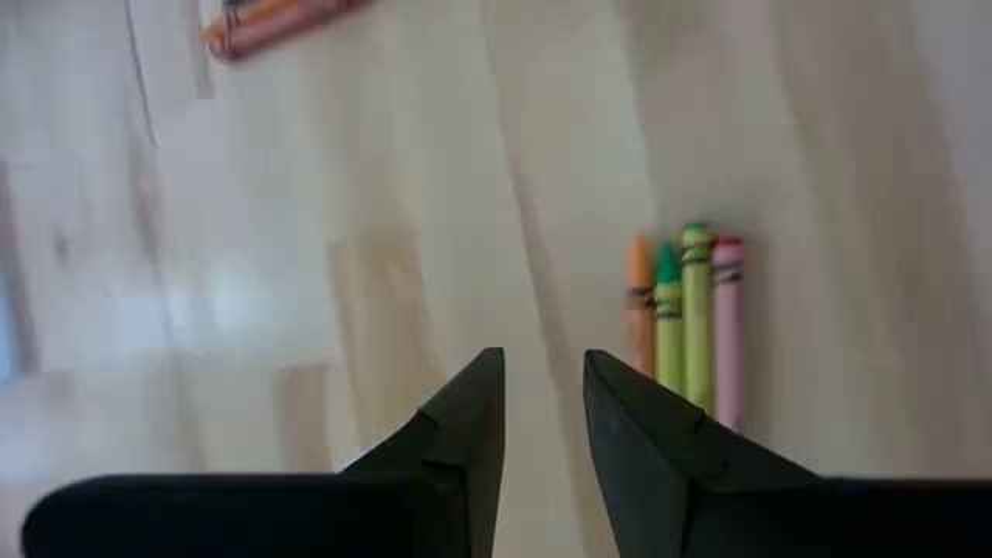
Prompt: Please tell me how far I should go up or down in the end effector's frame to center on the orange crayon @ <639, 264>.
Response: Approximately 0.5 centimetres up.

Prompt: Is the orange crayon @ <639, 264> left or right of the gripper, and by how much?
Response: Best guess: 3.5 centimetres to the right.

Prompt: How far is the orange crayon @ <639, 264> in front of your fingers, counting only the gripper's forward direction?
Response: 6.0 centimetres ahead.

